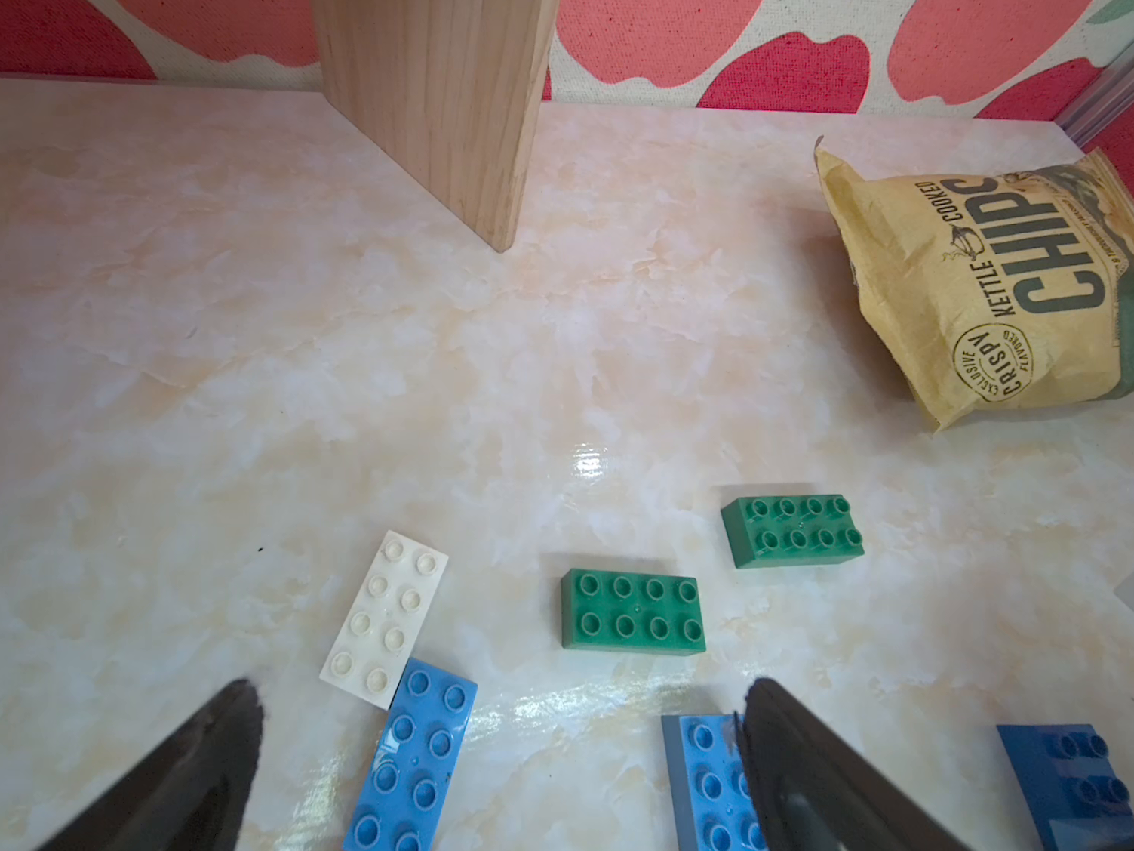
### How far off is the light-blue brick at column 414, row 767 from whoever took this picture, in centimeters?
19.8

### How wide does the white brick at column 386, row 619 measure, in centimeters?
3.2

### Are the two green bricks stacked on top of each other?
No, the two green bricks lie separately on the surface.

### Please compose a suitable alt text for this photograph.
Toy bricks and a bag of kettle-cooked chips rest on a pale marbled surface before a gripper.

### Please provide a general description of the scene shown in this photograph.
The photograph shows a glossy, pale marbled surface on which several studded toy bricks in green, blue and white are scattered. A crumpled bag of chips lies at the upper right, and a light wooden piece stands at the top in front of a backdrop with large red and pink shapes. Two dark gripper fingers are visible along the lower edge.

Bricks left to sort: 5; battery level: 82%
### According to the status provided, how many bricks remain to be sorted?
5 bricks

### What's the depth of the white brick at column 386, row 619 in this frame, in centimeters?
22.1

